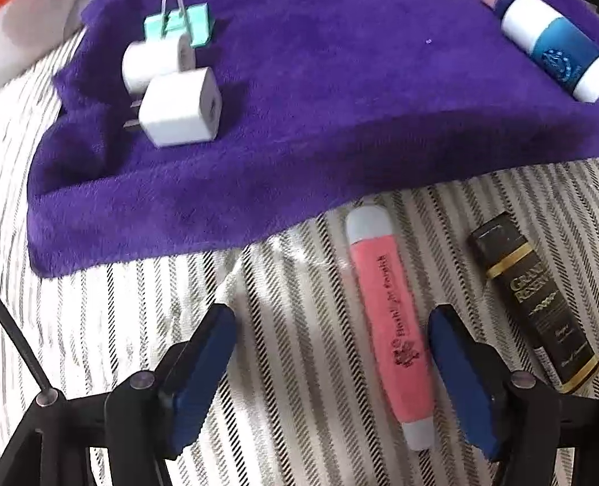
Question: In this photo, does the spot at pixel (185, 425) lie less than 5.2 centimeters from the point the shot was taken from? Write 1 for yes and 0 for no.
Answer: 0

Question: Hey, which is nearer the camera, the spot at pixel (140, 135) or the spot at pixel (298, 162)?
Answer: spot at pixel (298, 162)

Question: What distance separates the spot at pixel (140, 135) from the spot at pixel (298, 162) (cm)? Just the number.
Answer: 9.7

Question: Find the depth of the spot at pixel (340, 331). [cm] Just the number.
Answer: 12.1

